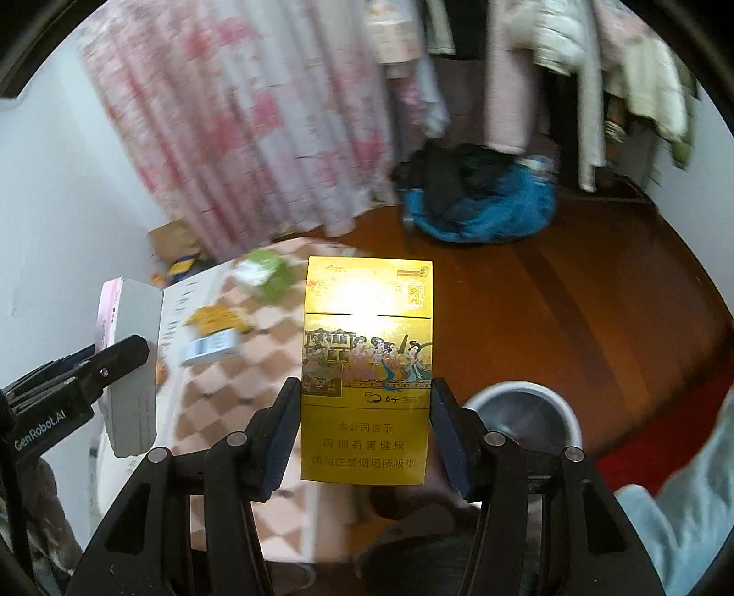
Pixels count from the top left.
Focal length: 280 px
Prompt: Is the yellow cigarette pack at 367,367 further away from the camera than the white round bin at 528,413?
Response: No.

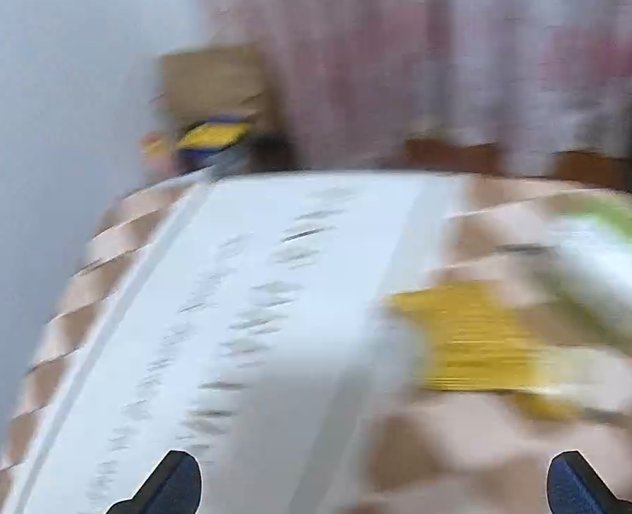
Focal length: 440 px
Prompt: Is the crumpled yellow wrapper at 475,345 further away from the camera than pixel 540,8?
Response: No.

